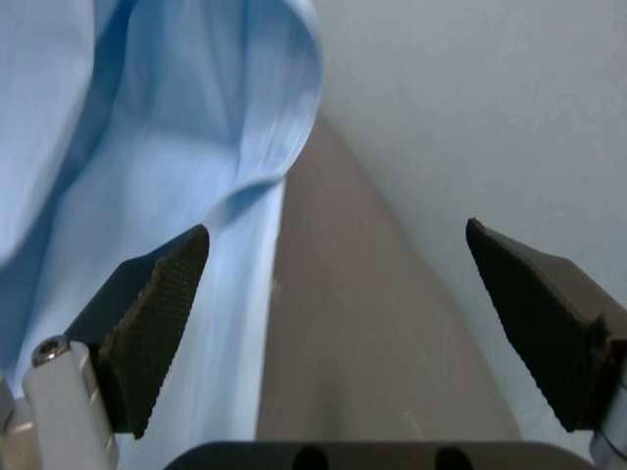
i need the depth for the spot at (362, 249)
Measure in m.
0.387 m
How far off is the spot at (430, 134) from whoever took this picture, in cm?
41.4 cm
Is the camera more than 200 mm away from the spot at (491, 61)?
yes
